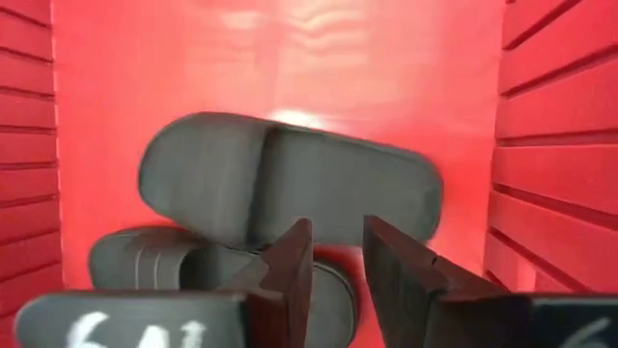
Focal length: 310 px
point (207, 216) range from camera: 235 mm.
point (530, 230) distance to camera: 185 mm.
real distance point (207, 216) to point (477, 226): 207 mm.
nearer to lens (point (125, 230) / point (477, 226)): Point (477, 226).
